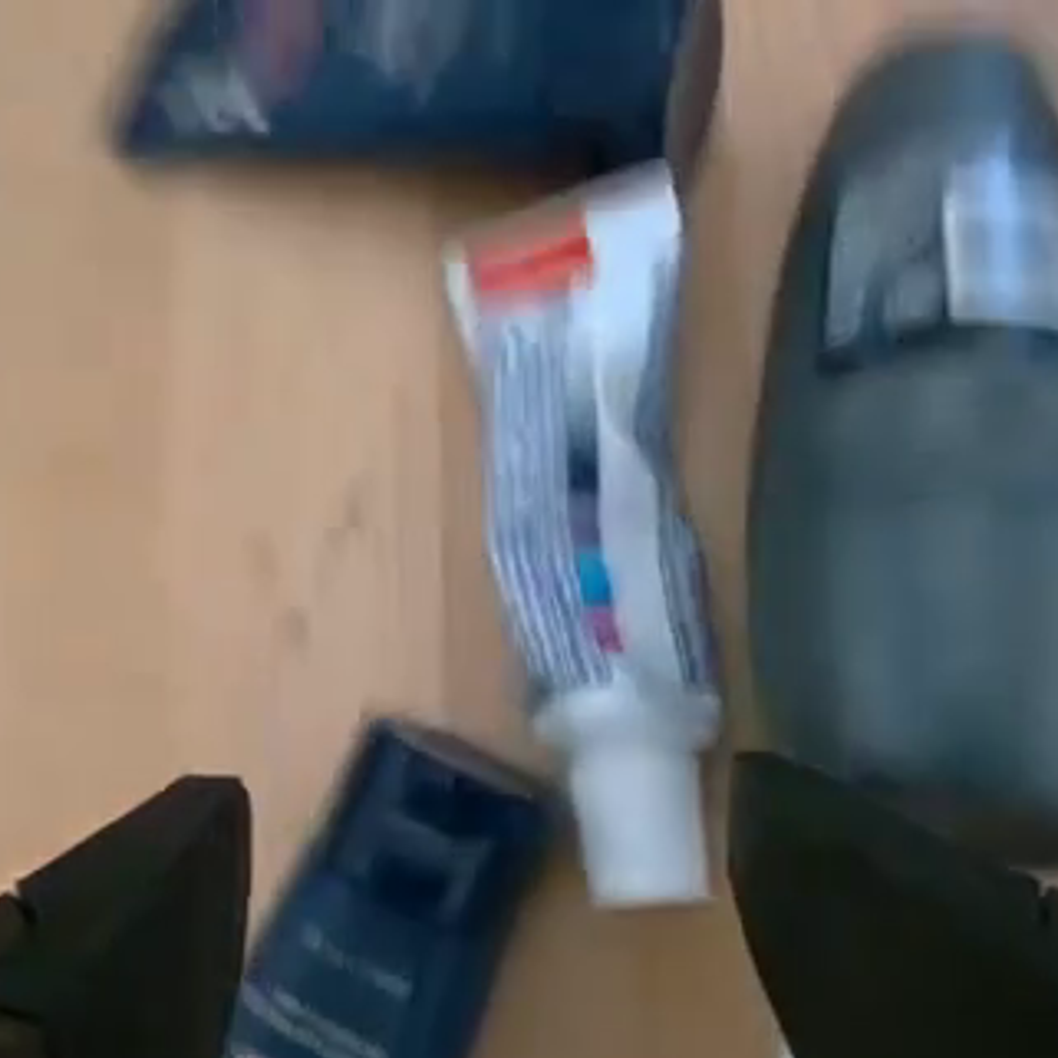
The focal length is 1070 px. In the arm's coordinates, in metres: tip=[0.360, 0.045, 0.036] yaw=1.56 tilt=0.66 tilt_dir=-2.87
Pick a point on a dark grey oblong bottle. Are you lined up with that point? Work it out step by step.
Dark grey oblong bottle: pixel (957, 496)
Spot straight below the gripper: (513, 816)
Error right in the picture ≈ 0.050 m
Error up in the picture ≈ 0.029 m
Picture right, in the arm's axes = (cos(yaw), sin(yaw)) = (cos(1.56), sin(1.56)) = (0.011, 1.000)
Picture up, in the arm's axes = (-sin(yaw), cos(yaw)) = (-1.000, 0.011)
Move = error right × picture right + error up × picture up = 0.050 × (0.011, 1.000) + 0.029 × (-1.000, 0.011) = (-0.028, 0.050) m
Target = tip + move = (0.360, 0.045) + (-0.028, 0.050) = (0.332, 0.095) m
Length of the move = √((-0.028)² + 0.050²) = 0.057 m
Lined up (within 0.02 m)? 0.057 ≥ 0.02, so no
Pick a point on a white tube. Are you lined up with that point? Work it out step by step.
White tube: pixel (591, 525)
Spot straight below the gripper: (513, 816)
Error right in the picture ≈ 0.013 m
Error up in the picture ≈ 0.032 m
Picture right, in the arm's axes = (cos(yaw), sin(yaw)) = (cos(1.56), sin(1.56)) = (0.011, 1.000)
Picture up, in the arm's axes = (-sin(yaw), cos(yaw)) = (-1.000, 0.011)
Move = error right × picture right + error up × picture up = 0.013 × (0.011, 1.000) + 0.032 × (-1.000, 0.011) = (-0.032, 0.013) m
Target = tip + move = (0.360, 0.045) + (-0.032, 0.013) = (0.328, 0.058) m
Length of the move = √((-0.032)² + 0.013²) = 0.035 m
Lined up (within 0.02 m)? 0.035 ≥ 0.02, so no
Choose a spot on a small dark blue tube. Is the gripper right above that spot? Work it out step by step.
Small dark blue tube: pixel (377, 957)
Spot straight below the gripper: (513, 816)
Error right in the picture ≈ -0.017 m
Error up in the picture ≈ -0.018 m
Picture right, in the arm's axes = (cos(yaw), sin(yaw)) = (cos(1.56), sin(1.56)) = (0.011, 1.000)
Picture up, in the arm's axes = (-sin(yaw), cos(yaw)) = (-1.000, 0.011)
Move = error right × picture right + error up × picture up = -0.017 × (0.011, 1.000) + (-0.018) × (-1.000, 0.011) = (0.018, -0.017) m
Target = tip + move = (0.360, 0.045) + (0.018, -0.017) = (0.378, 0.028) m
Length of the move = √(0.018² + (-0.017)²) = 0.025 m
Lined up (within 0.02 m)? 0.025 ≥ 0.02, so no
